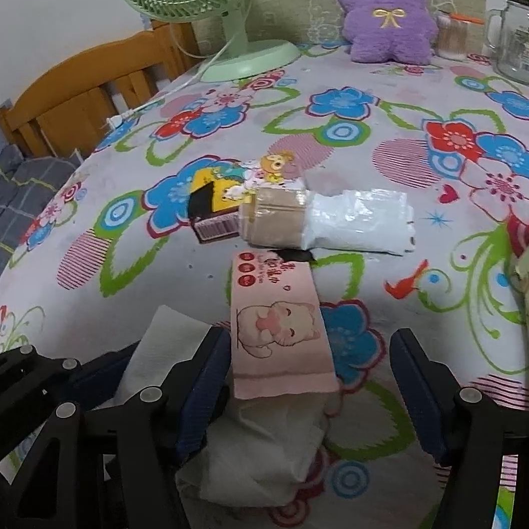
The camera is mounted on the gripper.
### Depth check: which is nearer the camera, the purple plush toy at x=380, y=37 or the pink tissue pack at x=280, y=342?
the pink tissue pack

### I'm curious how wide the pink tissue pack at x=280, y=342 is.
40 millimeters

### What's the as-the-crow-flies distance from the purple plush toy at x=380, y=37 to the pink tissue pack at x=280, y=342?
414 millimeters

